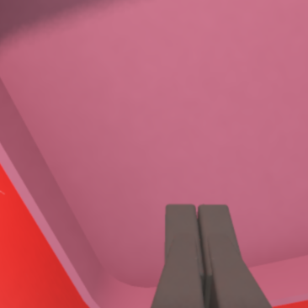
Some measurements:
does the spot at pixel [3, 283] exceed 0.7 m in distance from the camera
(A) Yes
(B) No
(B) No

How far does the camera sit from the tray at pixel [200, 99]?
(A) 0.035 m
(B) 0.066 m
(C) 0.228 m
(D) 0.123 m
(C) 0.228 m

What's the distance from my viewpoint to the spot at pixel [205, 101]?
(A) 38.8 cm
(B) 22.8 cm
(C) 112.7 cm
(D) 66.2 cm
(B) 22.8 cm

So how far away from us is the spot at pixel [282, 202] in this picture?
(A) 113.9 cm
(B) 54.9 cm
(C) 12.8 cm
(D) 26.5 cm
(D) 26.5 cm

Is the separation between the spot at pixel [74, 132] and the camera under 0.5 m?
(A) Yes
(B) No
(A) Yes

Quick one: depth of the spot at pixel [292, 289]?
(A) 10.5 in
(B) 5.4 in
(A) 10.5 in

